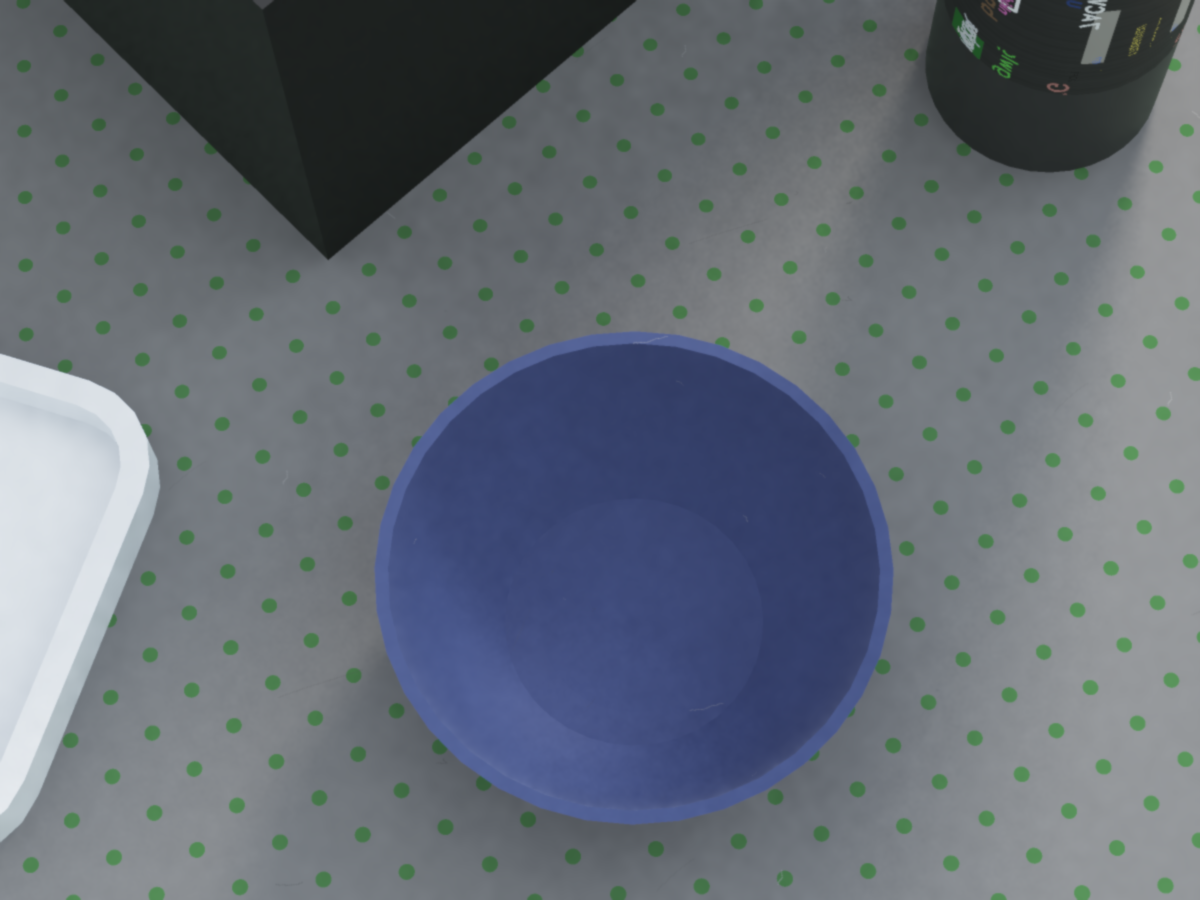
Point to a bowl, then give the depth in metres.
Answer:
(634,577), 0.603 metres

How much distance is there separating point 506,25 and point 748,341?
97 millimetres

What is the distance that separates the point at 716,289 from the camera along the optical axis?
2.081 ft

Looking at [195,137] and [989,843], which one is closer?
[989,843]

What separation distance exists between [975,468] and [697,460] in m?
0.069

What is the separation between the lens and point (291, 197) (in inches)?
24.50

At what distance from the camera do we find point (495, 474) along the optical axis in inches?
23.49

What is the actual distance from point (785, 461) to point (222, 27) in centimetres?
16.1

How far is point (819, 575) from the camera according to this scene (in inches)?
23.18

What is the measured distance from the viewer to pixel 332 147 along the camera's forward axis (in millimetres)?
596

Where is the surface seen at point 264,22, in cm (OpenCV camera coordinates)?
(-7.0, -8.9, 53.2)

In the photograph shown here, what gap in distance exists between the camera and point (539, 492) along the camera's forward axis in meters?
0.604

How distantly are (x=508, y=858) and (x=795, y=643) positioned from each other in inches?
3.24

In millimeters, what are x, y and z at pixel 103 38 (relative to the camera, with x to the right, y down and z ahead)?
(-129, -107, 661)

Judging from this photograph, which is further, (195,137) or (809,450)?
(195,137)

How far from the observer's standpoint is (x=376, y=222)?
25.29 inches

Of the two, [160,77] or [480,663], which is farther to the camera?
[160,77]

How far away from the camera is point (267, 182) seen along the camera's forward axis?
63.1cm
